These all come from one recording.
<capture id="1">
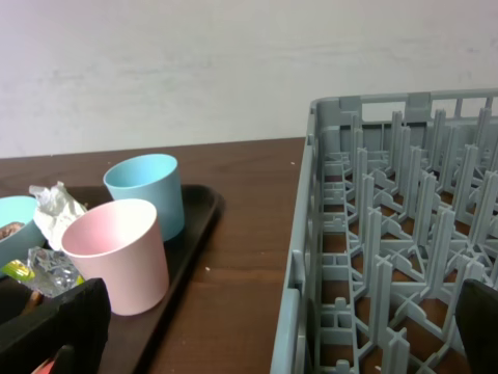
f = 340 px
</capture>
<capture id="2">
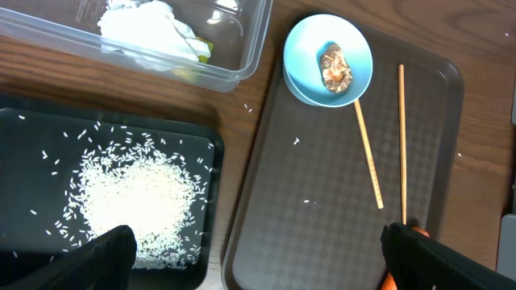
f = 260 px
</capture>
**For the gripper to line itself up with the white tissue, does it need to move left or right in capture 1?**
Left

